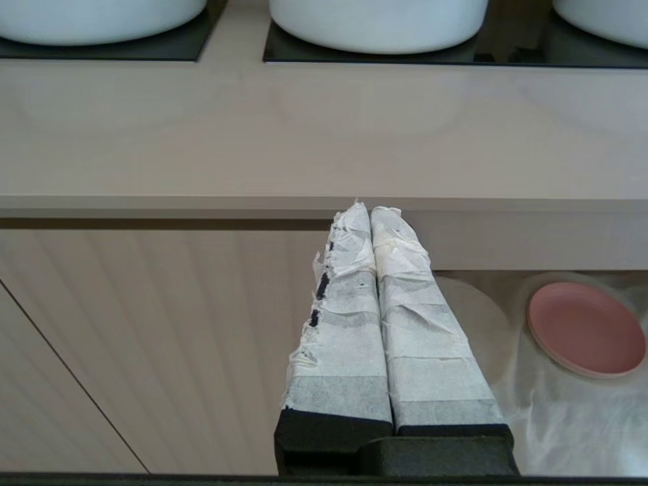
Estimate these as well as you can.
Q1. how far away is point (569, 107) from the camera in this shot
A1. 0.500m

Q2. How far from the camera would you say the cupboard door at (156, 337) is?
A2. 0.501m

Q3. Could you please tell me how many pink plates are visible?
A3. There is one pink plate.

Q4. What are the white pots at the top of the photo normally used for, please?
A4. They are normally used for cooking food.

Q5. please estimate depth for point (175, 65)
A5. 0.554m

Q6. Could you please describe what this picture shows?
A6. A gripper with two fingers wrapped in whitish tape points towards a pale kitchen counter, with white pots on dark surfaces above and an open drawer holding a pink plate at the lower right.

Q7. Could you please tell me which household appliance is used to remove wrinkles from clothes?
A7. An iron.

